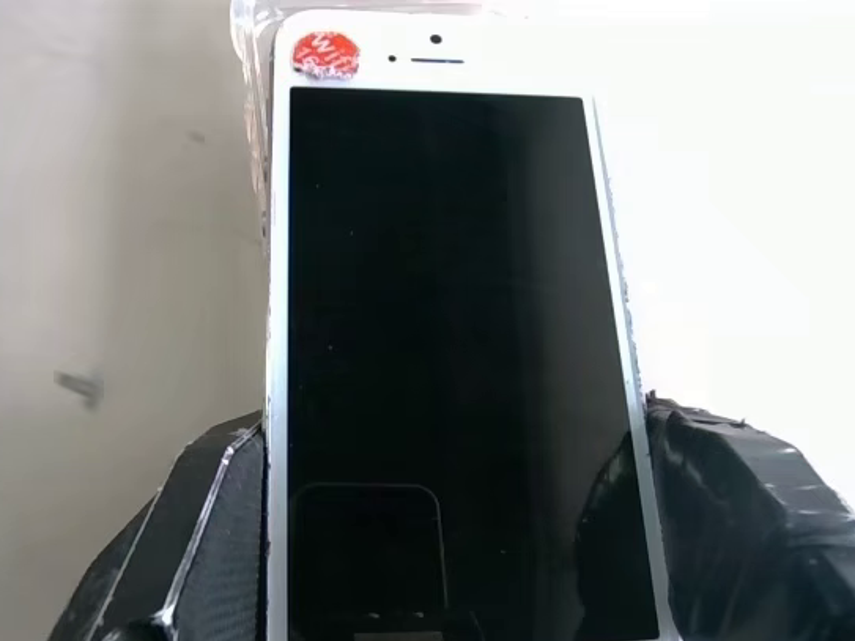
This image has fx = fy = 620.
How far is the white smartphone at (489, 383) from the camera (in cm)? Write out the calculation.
Real size ≈ 5.4 cm
Edge pixels: (268, 383), (635, 383)
Size in pixels = 635 - 268 = 367 px
Distance = focal length · real size / size in pixels = 620 · 5.4 / 367 = 9.1 cm
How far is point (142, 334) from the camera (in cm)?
10.6
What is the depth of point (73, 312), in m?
0.106
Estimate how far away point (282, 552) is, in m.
0.079
